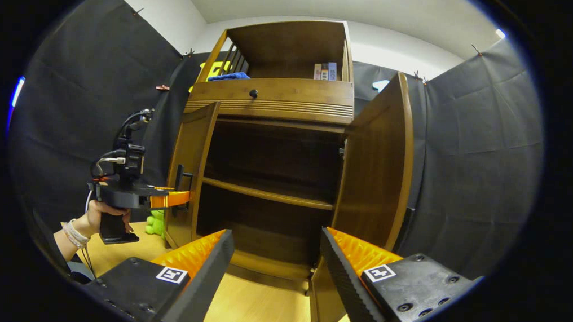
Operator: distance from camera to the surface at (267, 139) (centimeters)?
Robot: 86.6
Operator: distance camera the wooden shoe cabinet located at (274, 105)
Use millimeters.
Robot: 494
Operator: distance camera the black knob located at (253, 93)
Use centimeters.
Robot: 49.5
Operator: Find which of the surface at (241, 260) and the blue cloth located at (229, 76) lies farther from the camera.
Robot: blue cloth located at (229, 76)
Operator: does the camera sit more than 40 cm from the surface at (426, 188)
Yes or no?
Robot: yes
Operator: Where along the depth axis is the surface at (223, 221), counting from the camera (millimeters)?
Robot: 855
